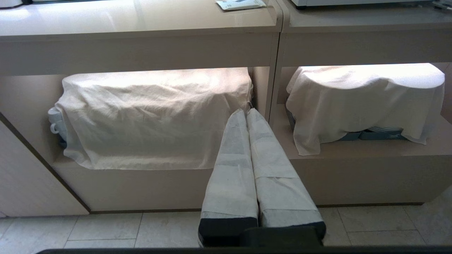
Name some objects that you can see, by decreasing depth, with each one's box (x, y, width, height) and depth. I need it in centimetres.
1. blue tray: [359, 130, 47, 10]; 93.1 cm
2. white cup: [48, 107, 19, 34]; 86.2 cm
3. white cloth: [55, 68, 197, 102]; 85.8 cm
4. white cloth: [287, 64, 158, 92]; 82.9 cm

